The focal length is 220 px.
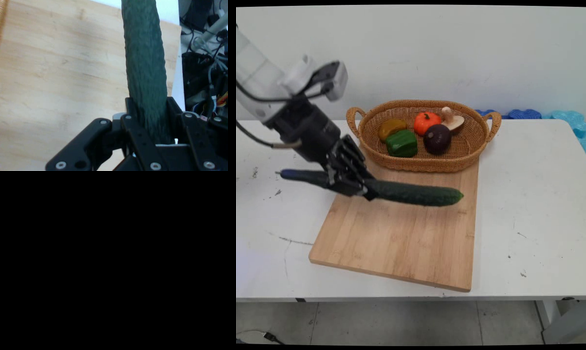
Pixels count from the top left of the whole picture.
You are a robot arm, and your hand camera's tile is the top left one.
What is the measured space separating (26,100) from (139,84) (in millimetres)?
229

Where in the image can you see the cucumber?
[145,59]

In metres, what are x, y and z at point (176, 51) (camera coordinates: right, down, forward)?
(0.114, -0.062, 0.410)

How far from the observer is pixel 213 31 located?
2.611ft

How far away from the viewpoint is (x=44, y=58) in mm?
370

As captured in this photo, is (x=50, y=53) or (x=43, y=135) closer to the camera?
(x=43, y=135)

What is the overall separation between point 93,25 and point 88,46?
0.137 feet

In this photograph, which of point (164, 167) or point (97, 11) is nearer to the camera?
point (164, 167)

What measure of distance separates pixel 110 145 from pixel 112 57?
0.26 metres

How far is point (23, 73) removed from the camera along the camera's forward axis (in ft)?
1.17

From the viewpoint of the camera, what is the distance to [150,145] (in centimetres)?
11.0

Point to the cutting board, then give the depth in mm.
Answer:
(58, 81), 363 mm

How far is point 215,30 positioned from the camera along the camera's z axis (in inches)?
31.18

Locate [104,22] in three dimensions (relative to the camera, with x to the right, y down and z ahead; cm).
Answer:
(-1.7, -11.4, 40.6)

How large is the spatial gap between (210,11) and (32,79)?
100.1cm

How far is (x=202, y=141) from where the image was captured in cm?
11.3

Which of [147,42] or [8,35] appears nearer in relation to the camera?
[147,42]

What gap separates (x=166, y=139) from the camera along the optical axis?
171mm

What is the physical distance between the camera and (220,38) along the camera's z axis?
41.42 inches
